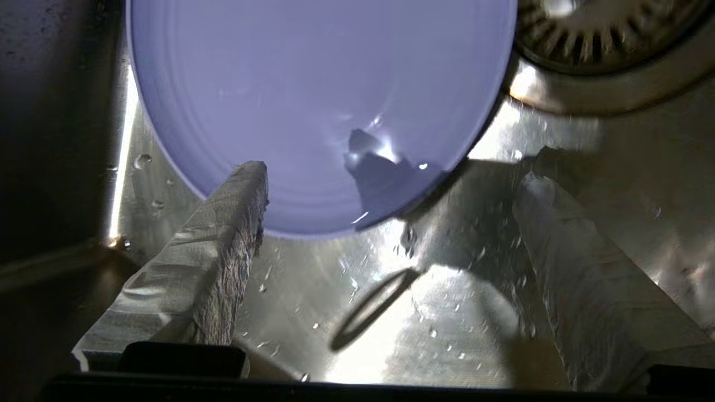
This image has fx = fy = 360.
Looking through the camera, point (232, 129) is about 226 millimetres away.
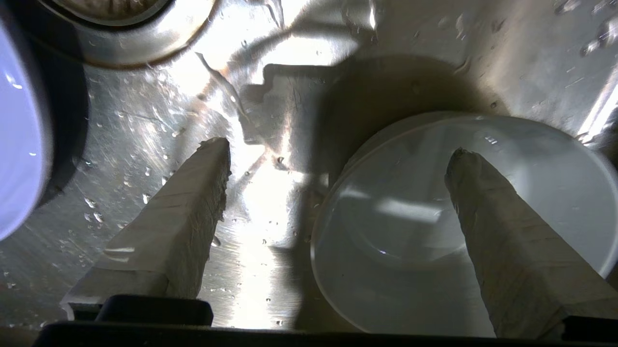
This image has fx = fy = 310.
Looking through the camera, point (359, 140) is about 171 millimetres away.
